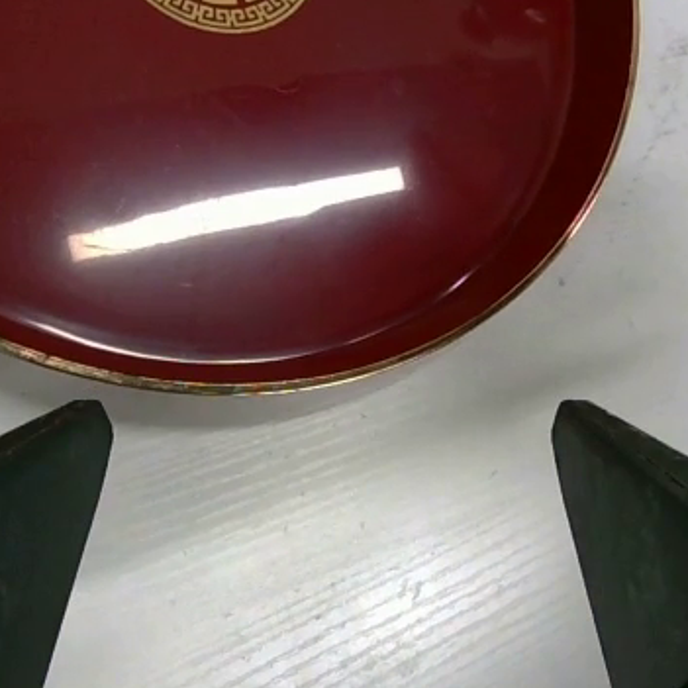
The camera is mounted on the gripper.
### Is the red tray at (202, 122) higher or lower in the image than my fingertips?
higher

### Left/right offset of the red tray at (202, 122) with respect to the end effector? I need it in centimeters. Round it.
left by 4

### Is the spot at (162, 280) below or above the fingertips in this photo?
above

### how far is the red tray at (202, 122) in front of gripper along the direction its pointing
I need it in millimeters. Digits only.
117

